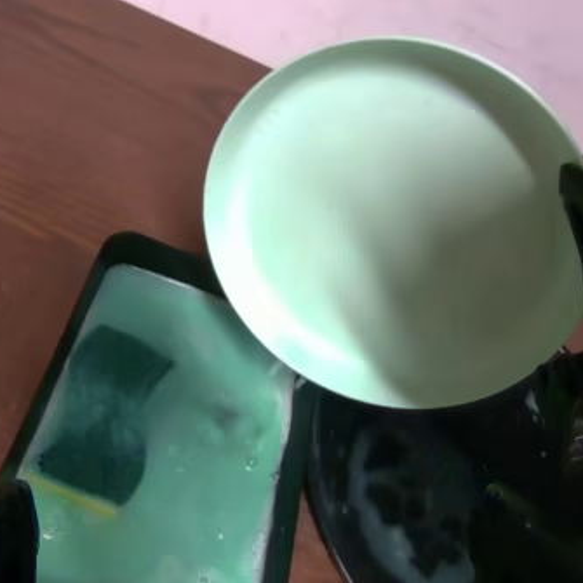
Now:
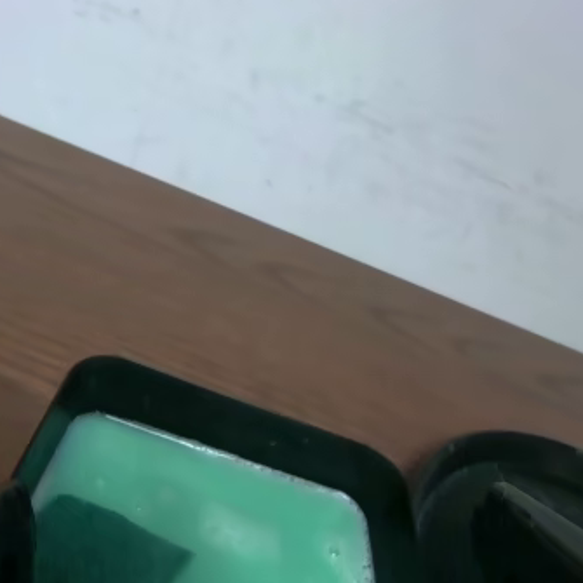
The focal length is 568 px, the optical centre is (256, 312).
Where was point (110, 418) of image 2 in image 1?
[131, 267]
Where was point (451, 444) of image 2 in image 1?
hidden
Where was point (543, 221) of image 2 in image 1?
[537, 86]
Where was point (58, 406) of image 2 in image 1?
[99, 263]
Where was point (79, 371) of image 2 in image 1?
[109, 241]
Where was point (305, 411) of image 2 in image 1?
hidden
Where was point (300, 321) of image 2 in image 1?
hidden
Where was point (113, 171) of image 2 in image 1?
[142, 22]
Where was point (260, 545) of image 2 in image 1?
[222, 356]
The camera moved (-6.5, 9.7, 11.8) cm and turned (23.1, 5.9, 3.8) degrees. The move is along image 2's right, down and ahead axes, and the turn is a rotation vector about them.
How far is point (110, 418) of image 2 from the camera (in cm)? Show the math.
In image 1: (131, 267)
Lens distortion: small
Corrected for the turn = (131, 267) rotated by (-23.1, -5.9, -3.8) degrees = (64, 517)
Parallax in y = 517 - 418 = 99 px
Pixels from centre = 517 - 312 = 205 px
Depth = (focal length × move down - pixels from centre × move ahead) / parallax = (568 × 9.7 - 205 × 11.8) / 99 = (5509.6 - 2419) / 99 = 3090.6 / 99 = 31.2 cm
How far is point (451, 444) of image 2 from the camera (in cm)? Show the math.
In image 1: hidden, so can't triangulate
Estimated depth ≈ 38.8 cm
